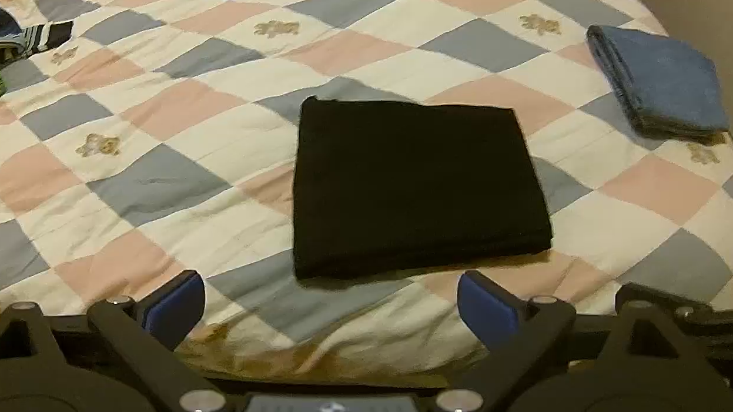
[INFO] the black garment at [415, 187] camera range: 49.6 centimetres.
[INFO] the folded blue garment at [660, 81] camera range: 55.8 centimetres.
[INFO] length (the black garment at [415, 187]): 28.9 centimetres.
[INFO] the folded blue garment at [660, 81] ↔ the black garment at [415, 187] distance: 47.1 centimetres.
